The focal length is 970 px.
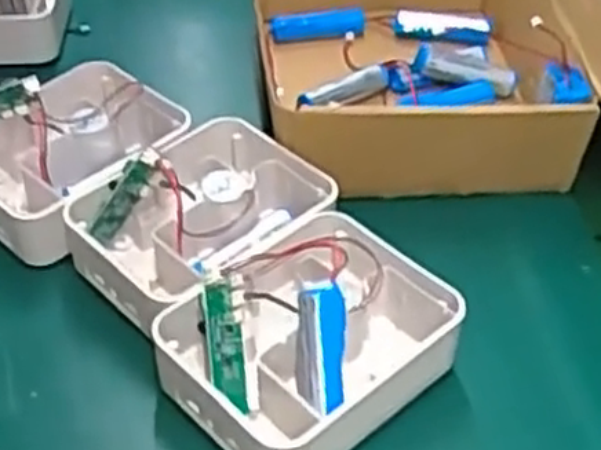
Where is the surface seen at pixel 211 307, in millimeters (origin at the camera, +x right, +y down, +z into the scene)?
(-43, 40, 465)

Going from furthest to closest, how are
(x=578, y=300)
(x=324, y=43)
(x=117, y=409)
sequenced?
(x=324, y=43) → (x=578, y=300) → (x=117, y=409)

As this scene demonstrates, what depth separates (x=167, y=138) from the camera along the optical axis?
564mm

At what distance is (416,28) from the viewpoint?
0.711 m

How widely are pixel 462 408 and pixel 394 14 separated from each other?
33.1 cm

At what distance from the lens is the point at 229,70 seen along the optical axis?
0.692 metres

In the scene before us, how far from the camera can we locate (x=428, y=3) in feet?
2.389

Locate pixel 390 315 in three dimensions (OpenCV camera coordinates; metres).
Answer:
(0.046, 0.047, 0.511)

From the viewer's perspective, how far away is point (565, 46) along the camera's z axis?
59.7 cm

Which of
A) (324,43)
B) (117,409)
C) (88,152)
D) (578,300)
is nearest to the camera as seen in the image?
(117,409)

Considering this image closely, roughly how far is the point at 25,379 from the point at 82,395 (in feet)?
0.111

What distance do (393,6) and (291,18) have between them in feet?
0.266

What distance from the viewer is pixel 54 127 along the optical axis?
571 mm

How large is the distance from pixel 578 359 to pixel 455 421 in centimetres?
7.2

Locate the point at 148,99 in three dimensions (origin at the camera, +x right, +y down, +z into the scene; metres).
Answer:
(-0.093, -0.076, 0.584)

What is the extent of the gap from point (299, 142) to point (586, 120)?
0.158m

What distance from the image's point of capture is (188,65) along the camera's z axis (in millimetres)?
693

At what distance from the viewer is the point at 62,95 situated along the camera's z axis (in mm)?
593

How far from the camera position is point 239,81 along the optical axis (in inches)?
27.20

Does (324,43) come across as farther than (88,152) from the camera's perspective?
Yes

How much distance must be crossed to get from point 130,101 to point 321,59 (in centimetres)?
17.4

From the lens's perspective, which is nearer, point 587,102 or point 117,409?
point 117,409

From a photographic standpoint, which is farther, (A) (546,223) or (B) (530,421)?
(A) (546,223)
